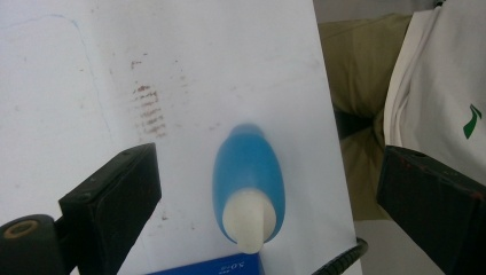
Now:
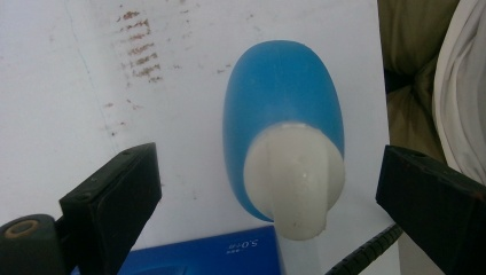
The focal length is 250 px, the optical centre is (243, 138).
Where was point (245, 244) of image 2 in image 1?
[234, 266]
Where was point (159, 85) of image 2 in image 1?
[165, 139]
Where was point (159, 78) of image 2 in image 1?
[165, 134]
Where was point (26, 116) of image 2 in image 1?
[58, 165]
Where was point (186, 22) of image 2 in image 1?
[185, 93]
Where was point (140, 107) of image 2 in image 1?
hidden
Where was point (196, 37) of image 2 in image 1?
[193, 103]
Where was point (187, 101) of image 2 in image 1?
[186, 151]
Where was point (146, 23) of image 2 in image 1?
[155, 94]
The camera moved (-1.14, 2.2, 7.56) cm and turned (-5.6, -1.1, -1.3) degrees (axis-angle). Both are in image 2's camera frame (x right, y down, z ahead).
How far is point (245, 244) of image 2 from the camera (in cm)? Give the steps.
Match in image 1: (234, 266)
Lens distortion: small
Without the rotation = (234, 266) rotated by (5.6, 1.1, 1.3) degrees = (237, 236)
Shift in x = 237 - 245 = -8 px, too small to triangulate
Depth by eye ~ 26.9 cm
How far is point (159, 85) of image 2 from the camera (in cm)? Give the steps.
Match in image 1: (165, 139)
Lens distortion: small
Without the rotation = (165, 139) rotated by (5.6, 1.1, 1.3) degrees = (170, 113)
Shift in y = 113 - 85 = 28 px
Pixels from centre = 113 - 138 = -25 px
Depth = (focal length * move down - pixels from centre * move ahead) / shift = (250 * 2.2 - (-25) * 7.56) / 28 = (550 - (-189)) / 28 = 739 / 28 = 26.4 cm
